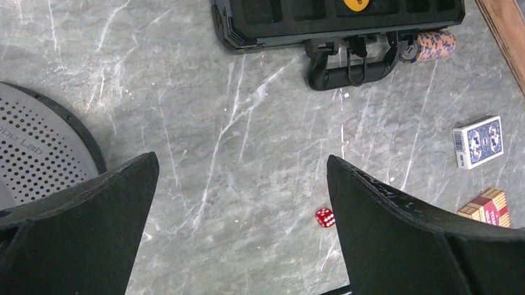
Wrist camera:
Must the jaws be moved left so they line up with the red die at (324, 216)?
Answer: no
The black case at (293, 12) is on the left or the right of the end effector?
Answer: right
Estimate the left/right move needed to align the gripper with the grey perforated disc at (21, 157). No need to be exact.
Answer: 16 centimeters to the left
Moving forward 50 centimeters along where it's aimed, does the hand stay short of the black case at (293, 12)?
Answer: no
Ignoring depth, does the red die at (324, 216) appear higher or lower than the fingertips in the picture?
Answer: lower
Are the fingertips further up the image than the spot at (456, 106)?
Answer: no
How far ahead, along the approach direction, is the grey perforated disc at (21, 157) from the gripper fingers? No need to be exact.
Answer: 4 centimeters
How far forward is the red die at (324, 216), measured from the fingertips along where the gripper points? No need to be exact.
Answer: 8 centimeters
